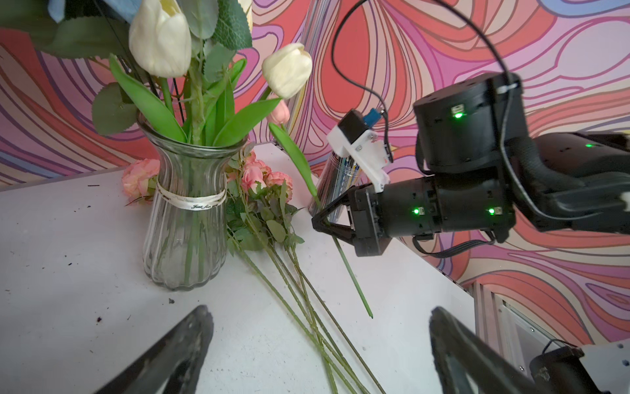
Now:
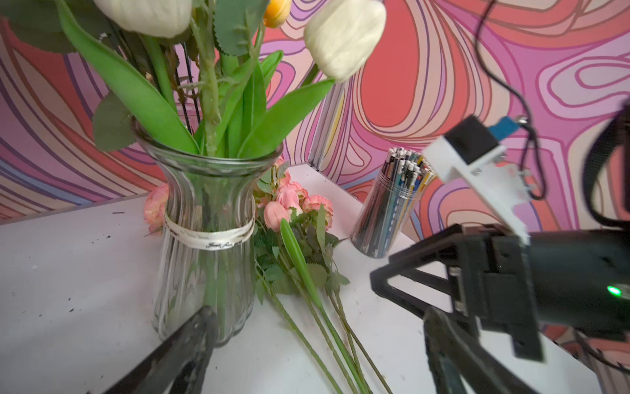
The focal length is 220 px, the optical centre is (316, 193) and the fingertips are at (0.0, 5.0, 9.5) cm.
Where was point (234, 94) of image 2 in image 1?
[212, 102]
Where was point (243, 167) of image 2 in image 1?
[219, 152]
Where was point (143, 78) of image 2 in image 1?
[155, 96]
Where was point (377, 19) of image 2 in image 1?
[306, 67]
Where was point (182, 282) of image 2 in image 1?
[171, 236]
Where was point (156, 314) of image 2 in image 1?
[147, 264]
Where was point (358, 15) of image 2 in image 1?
[295, 64]
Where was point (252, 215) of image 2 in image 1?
[224, 186]
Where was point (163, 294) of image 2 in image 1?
[154, 247]
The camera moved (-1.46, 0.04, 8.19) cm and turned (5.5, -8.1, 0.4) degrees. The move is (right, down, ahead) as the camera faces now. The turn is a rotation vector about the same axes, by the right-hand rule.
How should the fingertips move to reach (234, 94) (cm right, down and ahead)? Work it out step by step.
Same point in image 1: (212, 102)
Lens distortion: small
Corrected for the turn = (212, 102) rotated by (-5.5, 8.1, -0.4) degrees = (250, 130)
Shift in y = 130 − 94 = 36 px
Pixels from centre = 130 − 193 = -63 px
Depth = (focal length × move down − pixels from centre × move ahead) / shift = (220 × 0.04 − (-63) × 8.19) / 36 = (8.8 − (-515.97)) / 36 = 524.77 / 36 = 14.6 cm
Right of the camera ≈ -5.4 cm
Down from the camera ≈ -6.1 cm
From the fingertips = (right, down, depth) − fingertips = (-5.4, -6.1, 14.6) − (0.0, 5.0, 9.5) = (-5.4, -11.1, 5.1) cm
Between the fingers? no
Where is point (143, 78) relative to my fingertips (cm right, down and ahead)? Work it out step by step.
Same point in image 1: (155, 96)
Lens distortion: small
Corrected for the turn = (155, 96) rotated by (-5.5, 8.1, -0.4) degrees = (202, 128)
Shift in x = 202 − 143 = 59 px
Pixels from centre = 202 − 316 = -114 px
Depth = (focal length × move right − pixels from centre × move ahead) / shift = (220 × (-1.46) − (-114) × 8.19) / 59 = (-321.2 − (-933.66)) / 59 = 612.46 / 59 = 10.4 cm
Right of the camera ≈ -8.2 cm
Down from the camera ≈ -5.1 cm
From the fingertips = (right, down, depth) − fingertips = (-8.2, -5.1, 10.4) − (0.0, 5.0, 9.5) = (-8.2, -10.1, 0.9) cm
Between the fingers? no
